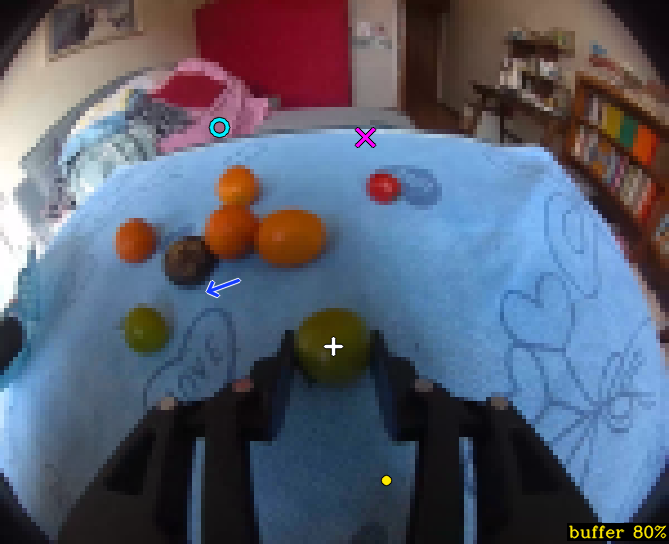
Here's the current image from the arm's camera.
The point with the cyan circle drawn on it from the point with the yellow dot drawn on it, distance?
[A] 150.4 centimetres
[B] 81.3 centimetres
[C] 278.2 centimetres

A

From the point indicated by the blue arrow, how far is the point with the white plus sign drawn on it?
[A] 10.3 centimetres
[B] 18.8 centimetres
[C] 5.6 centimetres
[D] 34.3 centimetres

A

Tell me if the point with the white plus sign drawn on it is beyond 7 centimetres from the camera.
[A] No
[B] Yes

B

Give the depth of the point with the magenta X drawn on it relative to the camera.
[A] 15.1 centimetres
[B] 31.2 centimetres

B

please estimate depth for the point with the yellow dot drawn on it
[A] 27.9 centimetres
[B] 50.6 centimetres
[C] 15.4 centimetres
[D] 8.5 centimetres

D

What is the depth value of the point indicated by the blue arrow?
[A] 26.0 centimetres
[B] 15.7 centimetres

B

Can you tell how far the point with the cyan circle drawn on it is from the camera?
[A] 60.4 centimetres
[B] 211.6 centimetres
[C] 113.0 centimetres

C

